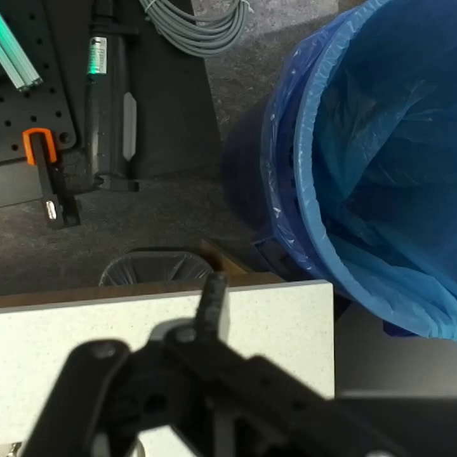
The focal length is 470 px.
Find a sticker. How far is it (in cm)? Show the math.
Location: (98, 56)
Edges: (96, 74), (100, 36)
Size in the image = sqrt((100 - 96)^2 + (74 - 36)^2) = 38 px
True size ≈ 4.0 cm
Distance = focal length * true size / size in the image = 470 * 4.0 / 38 = 49.5 cm
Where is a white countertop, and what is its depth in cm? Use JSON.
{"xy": [292, 327], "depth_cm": 61.2}
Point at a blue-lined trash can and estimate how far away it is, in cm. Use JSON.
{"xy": [301, 150], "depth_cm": 64.6}
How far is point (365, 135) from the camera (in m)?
1.163
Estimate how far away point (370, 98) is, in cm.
115.2
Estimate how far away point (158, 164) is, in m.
0.540
